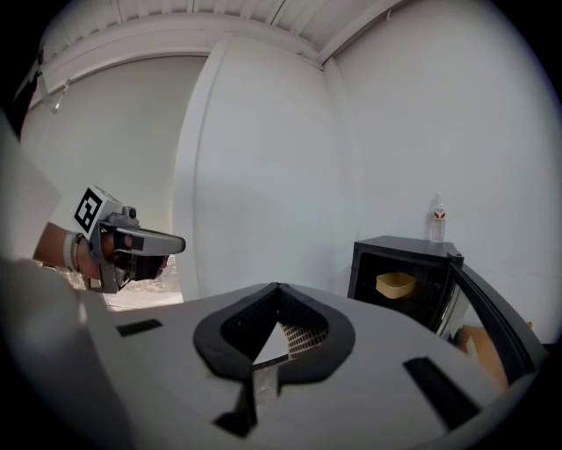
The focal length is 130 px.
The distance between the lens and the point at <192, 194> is 52.3 cm.
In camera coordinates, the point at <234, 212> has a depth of 62.0 cm.
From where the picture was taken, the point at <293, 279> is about 77.3 cm away.
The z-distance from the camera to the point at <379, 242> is 49.0 cm.
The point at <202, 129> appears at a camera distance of 52.7 cm.
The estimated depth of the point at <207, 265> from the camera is 56.9 cm.
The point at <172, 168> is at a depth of 61.0 cm.
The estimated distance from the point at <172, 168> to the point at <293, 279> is 98.0 cm.
